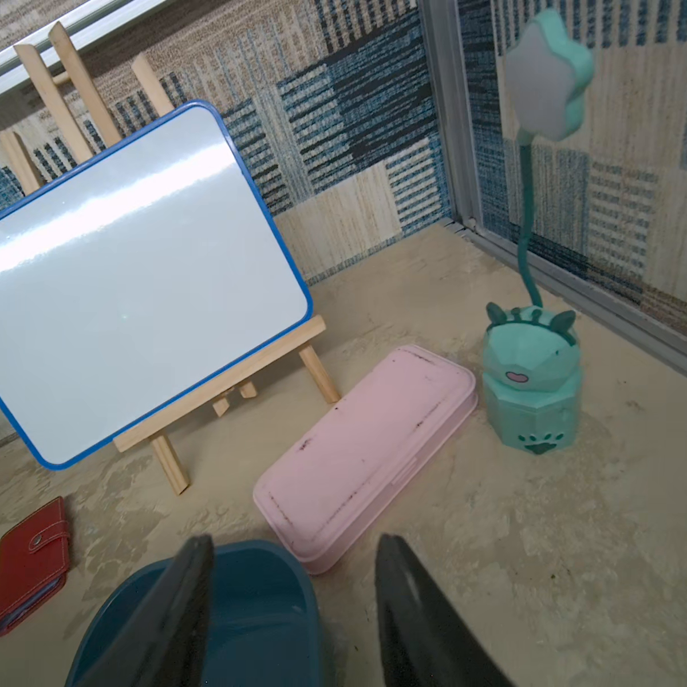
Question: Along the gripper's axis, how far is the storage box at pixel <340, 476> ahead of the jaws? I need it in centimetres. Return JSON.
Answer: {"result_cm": 17}

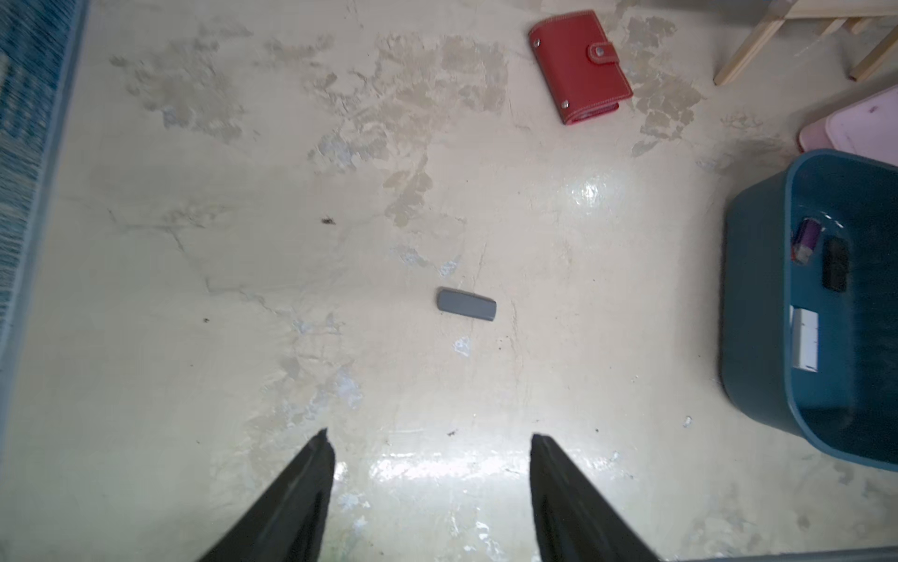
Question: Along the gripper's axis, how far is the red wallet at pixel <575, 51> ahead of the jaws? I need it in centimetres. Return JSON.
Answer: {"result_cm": 33}

